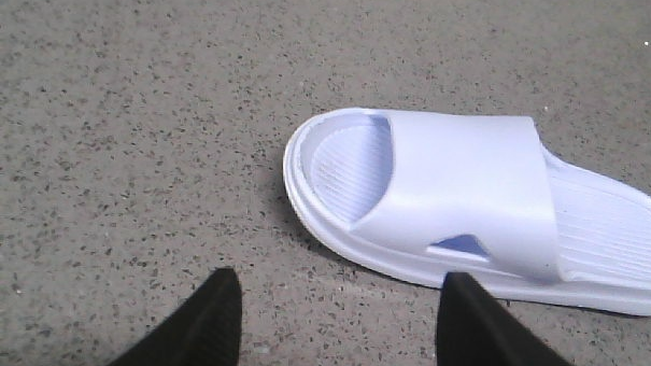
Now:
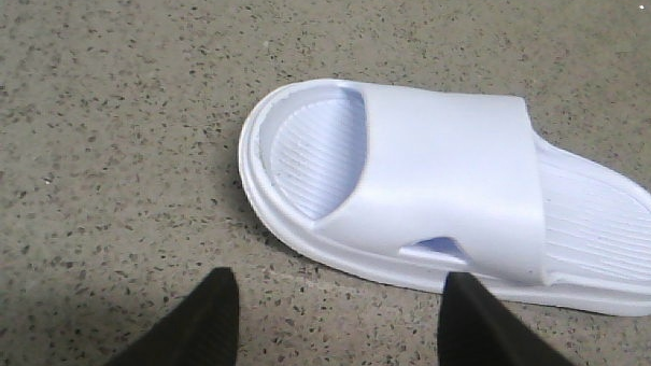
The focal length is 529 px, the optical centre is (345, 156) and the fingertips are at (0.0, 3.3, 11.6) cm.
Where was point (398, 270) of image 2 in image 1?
[427, 269]
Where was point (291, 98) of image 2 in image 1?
[326, 123]
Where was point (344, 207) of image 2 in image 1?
[376, 210]
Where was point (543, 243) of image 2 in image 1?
[560, 247]
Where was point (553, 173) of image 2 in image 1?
[567, 188]
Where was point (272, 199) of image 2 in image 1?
[314, 205]
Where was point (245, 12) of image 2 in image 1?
[283, 58]
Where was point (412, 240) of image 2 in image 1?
[437, 239]
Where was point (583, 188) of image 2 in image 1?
[597, 200]
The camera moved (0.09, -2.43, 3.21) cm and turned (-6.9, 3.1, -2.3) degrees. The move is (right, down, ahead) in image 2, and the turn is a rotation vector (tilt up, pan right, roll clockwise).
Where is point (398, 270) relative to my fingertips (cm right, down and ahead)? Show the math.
Same point in image 1: (427, 269)
Lens distortion: small
With the camera's turn undone = (427, 269) rotated by (6.9, -3.1, 2.3) degrees = (393, 206)
Shift in y = 206 − 270 = -64 px
Pixels from centre = 206 − 156 = 50 px
Depth = (focal length × move down − pixels from centre × move ahead) / shift = (529 × (-2.43) − 50 × 3.21) / (-64) = (-1285.47 − 160.5) / (-64) = -1445.97 / (-64) = 22.6 cm
Right of the camera = (x − centre x) × depth / focal length = (398 − 345) × 22.6 / 529 = 2.3 cm
Down from the camera = (y − centre y) × depth / focal length = (270 − 156) × 22.6 / 529 = 4.9 cm
Offset = (right, down, depth) − fingertips = (2.3, 4.9, 22.6) − (0.0, 3.3, 11.6) = (2.3, 1.6, 11.0) cm
Between the fingers? no
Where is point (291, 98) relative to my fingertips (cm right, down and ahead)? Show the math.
Same point in image 1: (326, 123)
Lens distortion: small
With the camera's turn undone = (326, 123) rotated by (6.9, -3.1, 2.3) degrees = (299, 57)
Shift in y = 57 − 98 = -41 px
Pixels from centre = 57 − 156 = -99 px
Depth = (focal length × move down − pixels from centre × move ahead) / shift = (529 × (-2.43) − (-99) × 3.21) / (-41) = (-1285.47 − (-317.79)) / (-41) = -967.68 / (-41) = 23.6 cm
Right of the camera = (x − centre x) × depth / focal length = (291 − 345) × 23.6 / 529 = -2.4 cm
Down from the camera = (y − centre y) × depth / focal length = (98 − 156) × 23.6 / 529 = -2.6 cm
Offset = (right, down, depth) − fingertips = (-2.4, -2.6, 23.6) − (0.0, 3.3, 11.6) = (-2.4, -5.9, 12.0) cm
Between the fingers? no
